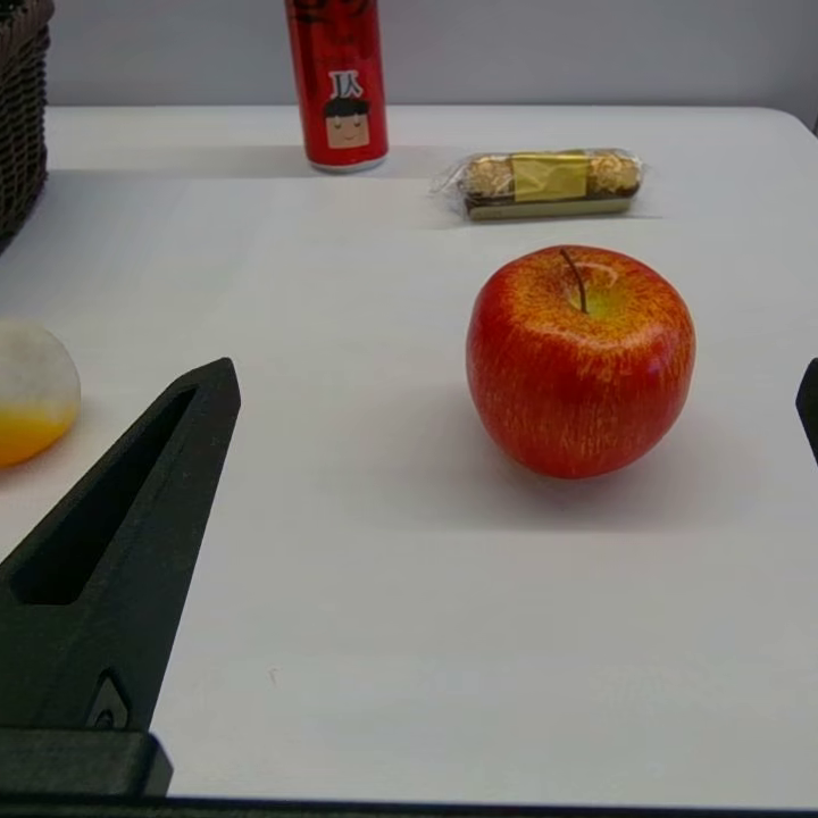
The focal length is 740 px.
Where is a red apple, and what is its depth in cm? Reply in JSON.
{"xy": [579, 358], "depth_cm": 23.7}
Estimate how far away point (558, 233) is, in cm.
44.0
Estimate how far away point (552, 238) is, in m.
0.435
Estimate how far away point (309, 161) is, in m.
0.528
